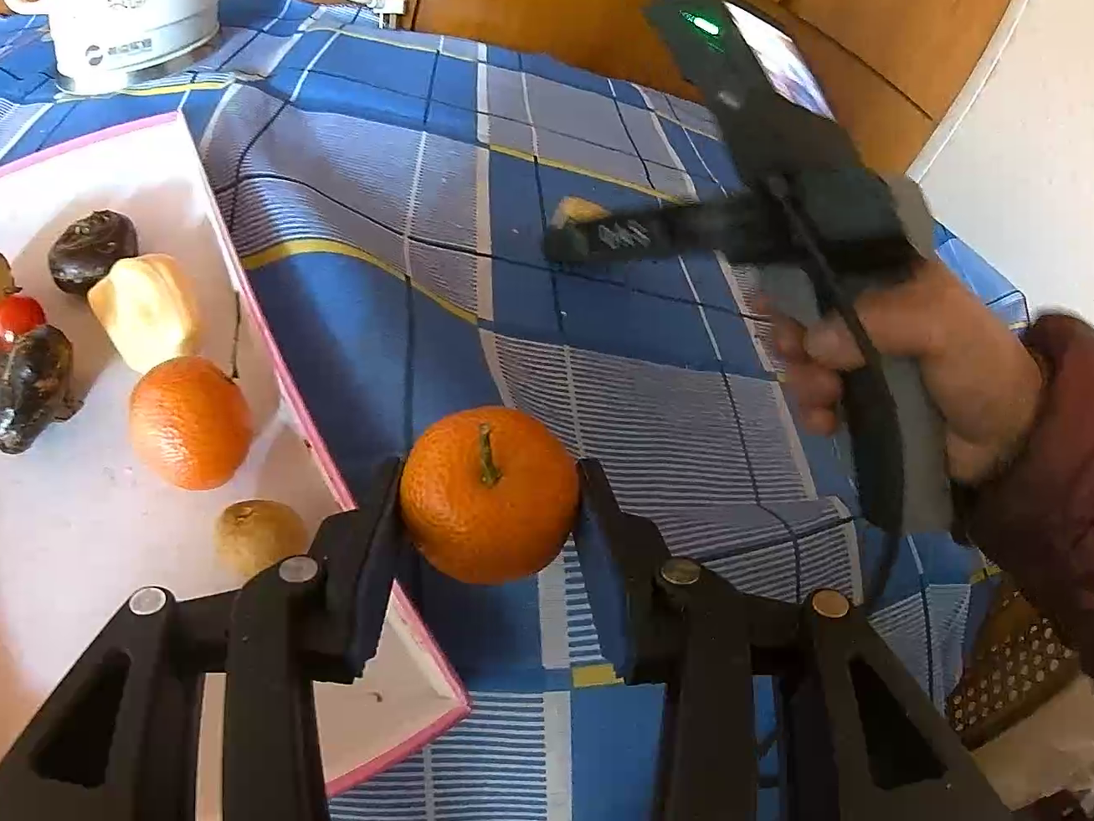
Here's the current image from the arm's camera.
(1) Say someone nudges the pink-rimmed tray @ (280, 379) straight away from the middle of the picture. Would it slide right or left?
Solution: left
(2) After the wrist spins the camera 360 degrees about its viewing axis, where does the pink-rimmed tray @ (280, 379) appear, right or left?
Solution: left
